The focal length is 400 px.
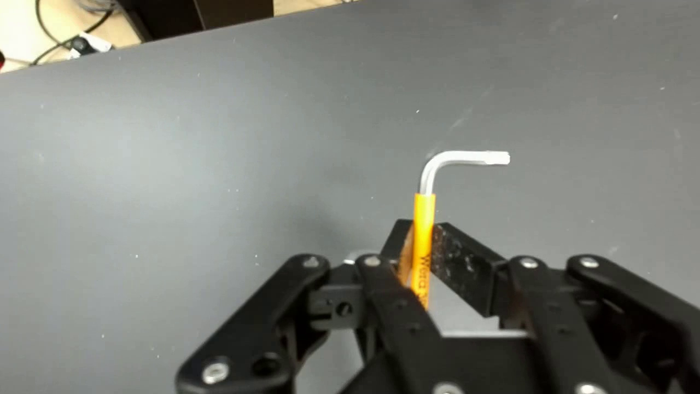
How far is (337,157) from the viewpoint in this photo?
264mm

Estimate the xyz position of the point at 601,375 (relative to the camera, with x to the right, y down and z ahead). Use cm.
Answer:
(4.5, 3.2, 7.2)

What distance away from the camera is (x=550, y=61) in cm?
30.3

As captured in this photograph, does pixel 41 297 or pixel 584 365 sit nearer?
pixel 584 365

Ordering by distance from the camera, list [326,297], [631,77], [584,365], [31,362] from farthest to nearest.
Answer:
[631,77] > [31,362] > [326,297] > [584,365]

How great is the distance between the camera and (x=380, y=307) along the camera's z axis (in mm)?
99

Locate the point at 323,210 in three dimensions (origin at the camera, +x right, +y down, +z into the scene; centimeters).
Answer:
(-1.8, 0.7, 25.8)

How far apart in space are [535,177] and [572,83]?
0.082 metres

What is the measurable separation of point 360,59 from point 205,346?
230mm

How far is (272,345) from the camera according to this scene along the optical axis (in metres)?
0.089

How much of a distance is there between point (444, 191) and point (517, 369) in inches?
7.72

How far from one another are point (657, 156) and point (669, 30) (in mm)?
108

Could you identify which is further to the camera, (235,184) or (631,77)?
(631,77)

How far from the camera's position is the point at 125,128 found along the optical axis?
24.3 centimetres

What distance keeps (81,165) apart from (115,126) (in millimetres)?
29

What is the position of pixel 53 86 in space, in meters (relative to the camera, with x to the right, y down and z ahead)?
(-0.178, -0.067, 0.239)

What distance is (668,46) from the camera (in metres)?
0.324

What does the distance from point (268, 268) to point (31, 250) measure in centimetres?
13.1

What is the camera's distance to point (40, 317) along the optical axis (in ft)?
0.731

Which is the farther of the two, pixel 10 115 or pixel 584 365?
pixel 10 115

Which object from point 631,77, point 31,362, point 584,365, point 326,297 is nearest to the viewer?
point 584,365

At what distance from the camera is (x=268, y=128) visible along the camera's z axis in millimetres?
259

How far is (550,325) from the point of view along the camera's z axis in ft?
0.295
